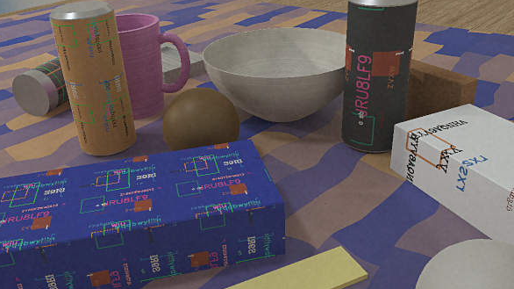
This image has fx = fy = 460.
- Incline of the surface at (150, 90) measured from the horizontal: 86°
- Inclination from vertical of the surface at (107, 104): 0°
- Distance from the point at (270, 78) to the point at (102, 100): 14.8 centimeters
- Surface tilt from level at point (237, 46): 74°
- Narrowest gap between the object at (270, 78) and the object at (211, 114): 1.6 centimeters
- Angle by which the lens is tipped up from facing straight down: 61°
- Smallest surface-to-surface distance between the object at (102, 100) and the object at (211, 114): 4.2 centimeters
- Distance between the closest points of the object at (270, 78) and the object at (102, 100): 7.6 centimeters
